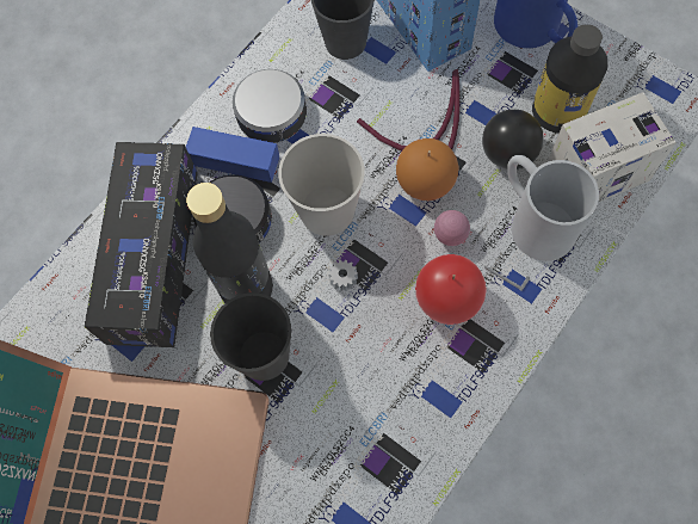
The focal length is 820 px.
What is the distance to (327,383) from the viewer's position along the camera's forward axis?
2.852 ft

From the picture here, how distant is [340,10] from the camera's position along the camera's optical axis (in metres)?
1.000

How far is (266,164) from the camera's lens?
927 millimetres

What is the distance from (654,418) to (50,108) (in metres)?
1.450

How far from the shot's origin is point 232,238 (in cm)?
74.6

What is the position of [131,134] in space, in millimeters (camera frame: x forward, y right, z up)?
(1832, -485, 285)

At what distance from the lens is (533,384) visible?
5.264ft

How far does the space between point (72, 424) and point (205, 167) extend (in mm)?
322

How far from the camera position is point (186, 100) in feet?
6.094

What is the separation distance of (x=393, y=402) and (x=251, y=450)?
0.154m

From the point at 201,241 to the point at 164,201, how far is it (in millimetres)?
142

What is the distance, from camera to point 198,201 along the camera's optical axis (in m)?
0.694

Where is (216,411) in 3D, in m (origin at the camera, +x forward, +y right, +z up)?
(0.851, -0.137, -0.154)

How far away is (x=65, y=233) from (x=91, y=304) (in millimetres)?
987

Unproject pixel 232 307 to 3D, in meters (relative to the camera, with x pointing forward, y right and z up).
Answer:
(0.814, -0.116, -0.045)

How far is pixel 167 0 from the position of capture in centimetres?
195.6

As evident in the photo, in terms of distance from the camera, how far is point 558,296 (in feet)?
2.932
